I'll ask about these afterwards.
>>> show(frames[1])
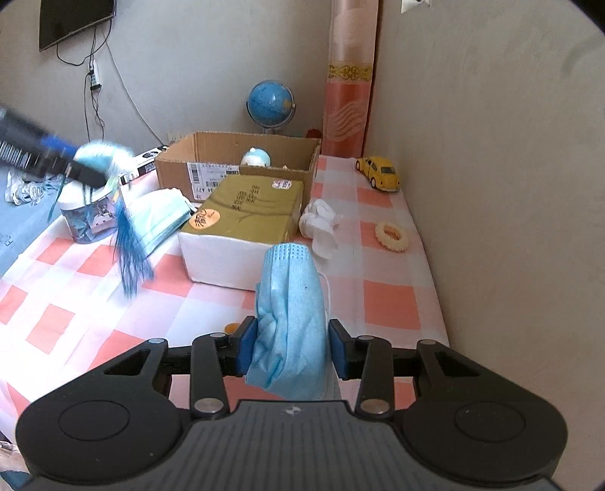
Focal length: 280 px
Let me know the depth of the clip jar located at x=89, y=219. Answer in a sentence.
Seen from the camera, the clip jar located at x=89, y=219 lies at a depth of 11.8 in.

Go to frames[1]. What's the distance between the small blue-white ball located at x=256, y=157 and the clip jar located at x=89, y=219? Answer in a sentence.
Measured in 3D, the distance from the small blue-white ball located at x=256, y=157 to the clip jar located at x=89, y=219 is 10.4 in.

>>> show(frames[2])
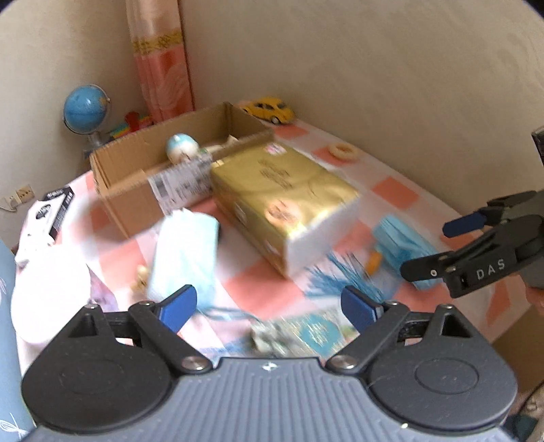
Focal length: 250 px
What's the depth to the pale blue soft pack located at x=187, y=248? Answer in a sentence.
Relative to the camera, the pale blue soft pack located at x=187, y=248 sits at a depth of 8.0 in.

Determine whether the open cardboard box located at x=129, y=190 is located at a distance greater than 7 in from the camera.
Yes.

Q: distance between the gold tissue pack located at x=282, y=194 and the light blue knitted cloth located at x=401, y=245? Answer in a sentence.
Measured point to point, the gold tissue pack located at x=282, y=194 and the light blue knitted cloth located at x=401, y=245 are 4.8 in apart.

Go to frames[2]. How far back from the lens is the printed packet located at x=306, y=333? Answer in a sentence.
Judging by eye, the printed packet located at x=306, y=333 is 6.9 in from the camera.

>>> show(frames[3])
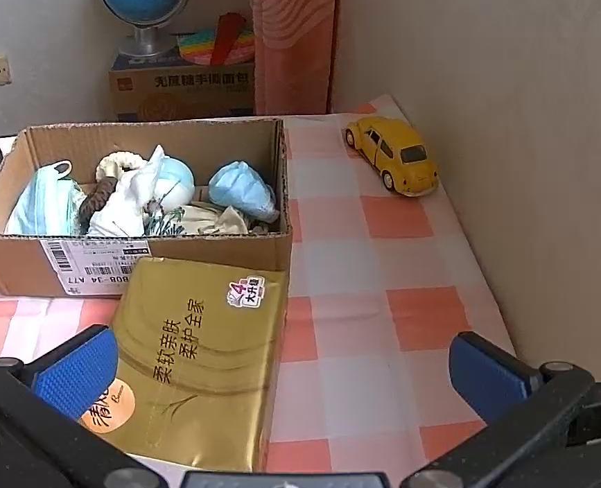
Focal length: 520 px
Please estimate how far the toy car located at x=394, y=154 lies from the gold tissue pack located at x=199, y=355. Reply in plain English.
Straight-line distance, the toy car located at x=394, y=154 to the gold tissue pack located at x=199, y=355: 10.8 in.

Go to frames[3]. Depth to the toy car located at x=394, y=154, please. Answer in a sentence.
The depth of the toy car located at x=394, y=154 is 17.9 in.

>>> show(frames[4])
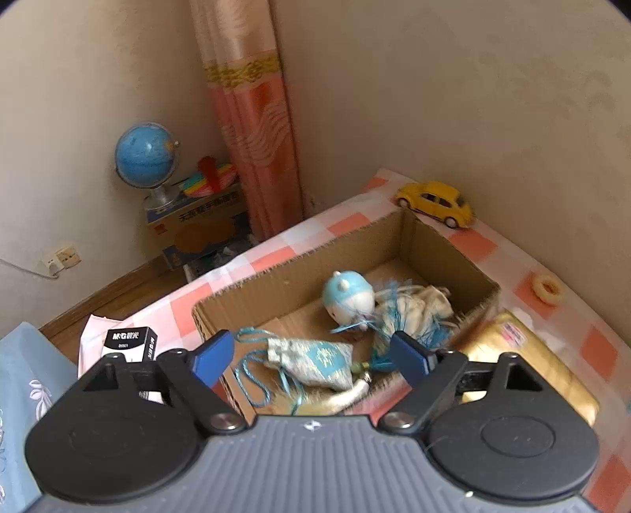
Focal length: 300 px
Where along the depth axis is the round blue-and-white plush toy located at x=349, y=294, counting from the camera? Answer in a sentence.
From the lens, the round blue-and-white plush toy located at x=349, y=294 is about 9.8 in away.

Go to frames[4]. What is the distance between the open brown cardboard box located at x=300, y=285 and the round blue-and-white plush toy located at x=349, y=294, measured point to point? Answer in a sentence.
As the crow flies, the open brown cardboard box located at x=300, y=285 to the round blue-and-white plush toy located at x=349, y=294 is 2.0 in.

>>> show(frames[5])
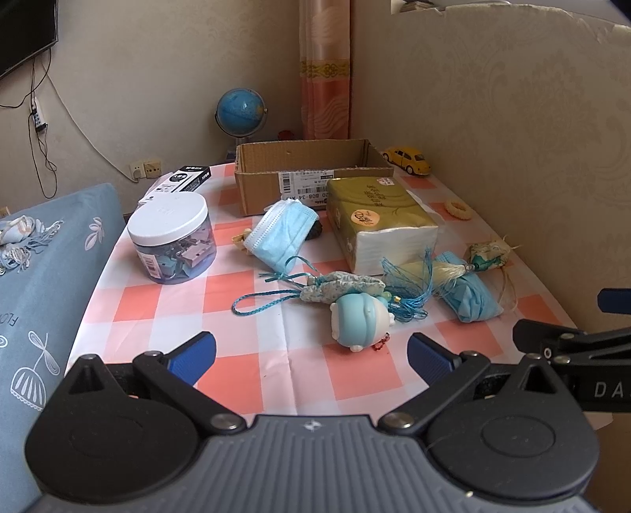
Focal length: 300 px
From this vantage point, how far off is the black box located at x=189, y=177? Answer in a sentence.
The picture puts the black box located at x=189, y=177 at a depth of 19.6 in.

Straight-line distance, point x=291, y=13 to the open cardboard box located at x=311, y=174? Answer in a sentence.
The distance of point x=291, y=13 from the open cardboard box located at x=311, y=174 is about 44.5 in.

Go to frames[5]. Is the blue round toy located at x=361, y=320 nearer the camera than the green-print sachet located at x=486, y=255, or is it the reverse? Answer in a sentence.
Looking at the blue round toy located at x=361, y=320 and the green-print sachet located at x=486, y=255, the camera sits closer to the blue round toy.

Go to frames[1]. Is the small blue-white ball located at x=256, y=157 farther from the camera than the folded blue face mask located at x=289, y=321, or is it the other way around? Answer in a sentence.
Between the small blue-white ball located at x=256, y=157 and the folded blue face mask located at x=289, y=321, the greater distance from the camera belongs to the small blue-white ball.

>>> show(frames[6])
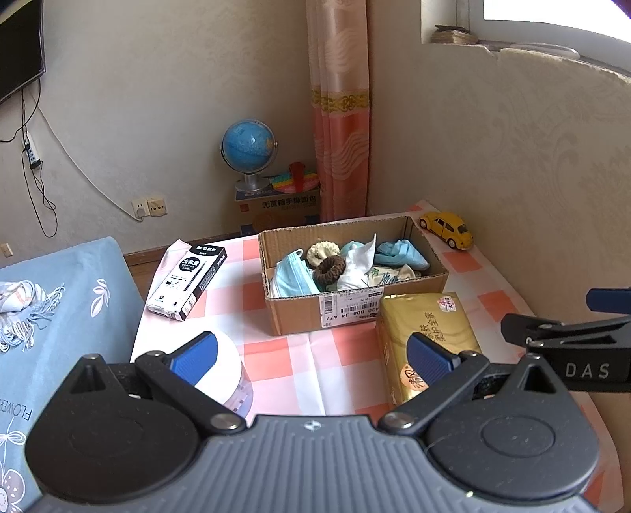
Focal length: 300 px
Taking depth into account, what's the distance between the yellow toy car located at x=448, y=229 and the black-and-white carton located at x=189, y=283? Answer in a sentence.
In the real scene, the yellow toy car located at x=448, y=229 and the black-and-white carton located at x=189, y=283 are separated by 17.4 in, point to point.

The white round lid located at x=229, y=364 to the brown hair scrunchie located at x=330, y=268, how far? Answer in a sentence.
The distance from the white round lid located at x=229, y=364 to the brown hair scrunchie located at x=330, y=268 is 7.2 in.

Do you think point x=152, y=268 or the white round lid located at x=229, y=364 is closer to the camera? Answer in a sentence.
Comparing how far point x=152, y=268 and the white round lid located at x=229, y=364 are from the camera, the nearer is the white round lid located at x=229, y=364.

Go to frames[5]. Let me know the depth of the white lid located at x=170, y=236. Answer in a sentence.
Seen from the camera, the white lid located at x=170, y=236 lies at a depth of 11.0 in.

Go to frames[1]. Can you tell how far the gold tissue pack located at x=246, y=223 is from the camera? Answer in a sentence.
From the lens, the gold tissue pack located at x=246, y=223 is about 9.6 in away.

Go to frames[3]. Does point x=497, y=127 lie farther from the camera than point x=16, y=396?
Yes.

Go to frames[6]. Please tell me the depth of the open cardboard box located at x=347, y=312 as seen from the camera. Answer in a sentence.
Along the camera's viewing axis, the open cardboard box located at x=347, y=312 is 13.6 in out.

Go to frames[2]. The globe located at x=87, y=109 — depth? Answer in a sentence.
Judging by eye, the globe located at x=87, y=109 is 28.0 in from the camera.

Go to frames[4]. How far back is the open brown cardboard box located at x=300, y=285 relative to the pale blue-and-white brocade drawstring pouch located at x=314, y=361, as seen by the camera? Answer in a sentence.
Along the viewing axis, the open brown cardboard box located at x=300, y=285 lies beyond the pale blue-and-white brocade drawstring pouch located at x=314, y=361 by 2.0 in.

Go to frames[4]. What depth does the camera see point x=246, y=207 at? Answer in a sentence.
Relative to the camera, point x=246, y=207 sits at a depth of 37.9 in.

